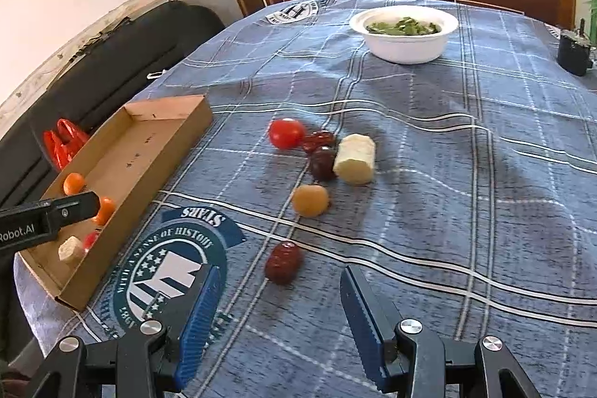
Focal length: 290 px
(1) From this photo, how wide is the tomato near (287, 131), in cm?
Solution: It's about 3.6 cm across.
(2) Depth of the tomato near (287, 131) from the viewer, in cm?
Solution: About 27.5 cm.
